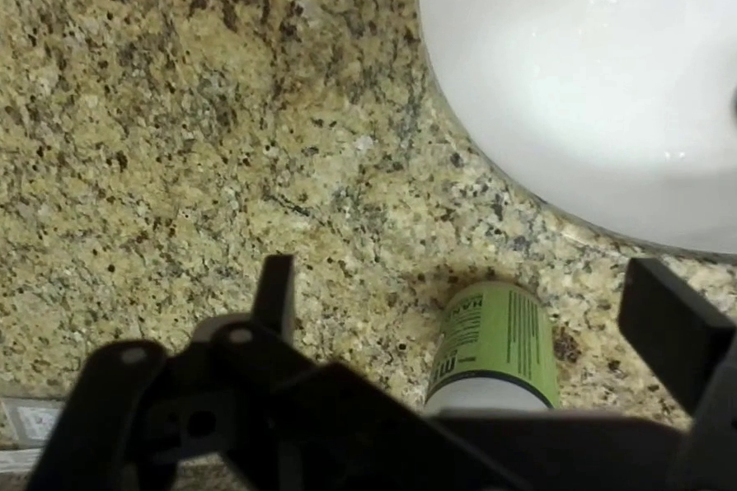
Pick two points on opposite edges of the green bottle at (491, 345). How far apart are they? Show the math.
Real size ~ 6.3 cm
Edge pixels: (438, 347), (552, 343)
Size in pixels = sqrt((552 - 438)**2 + (347 - 343)**2) = 114 px
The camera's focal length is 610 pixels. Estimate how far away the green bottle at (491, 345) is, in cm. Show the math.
Distance = focal length * real size / size in pixels = 610 * 6.3 / 114 = 33.7 cm
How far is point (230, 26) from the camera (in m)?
0.36
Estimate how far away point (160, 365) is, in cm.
10.5
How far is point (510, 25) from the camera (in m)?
0.41
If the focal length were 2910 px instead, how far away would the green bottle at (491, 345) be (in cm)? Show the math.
Distance = focal length * real size / size in pixels = 2910 * 6.3 / 114 = 160.8 cm
